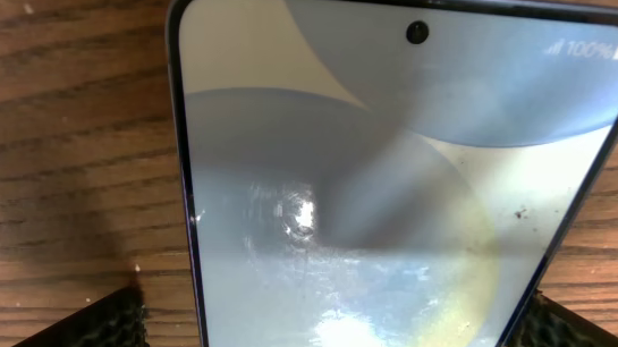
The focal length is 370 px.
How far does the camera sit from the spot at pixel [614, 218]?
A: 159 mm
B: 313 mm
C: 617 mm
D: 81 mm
D

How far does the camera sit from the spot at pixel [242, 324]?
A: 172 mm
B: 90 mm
B

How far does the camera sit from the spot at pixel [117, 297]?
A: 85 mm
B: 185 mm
A

